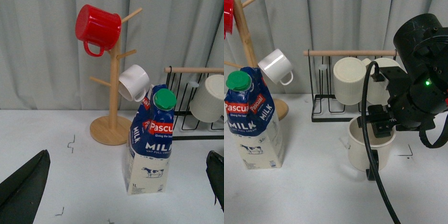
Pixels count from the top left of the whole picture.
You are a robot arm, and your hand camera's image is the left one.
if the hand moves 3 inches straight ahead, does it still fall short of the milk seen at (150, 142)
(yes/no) Yes.
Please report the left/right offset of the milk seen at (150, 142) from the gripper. About 57 millimeters to the right, I think.
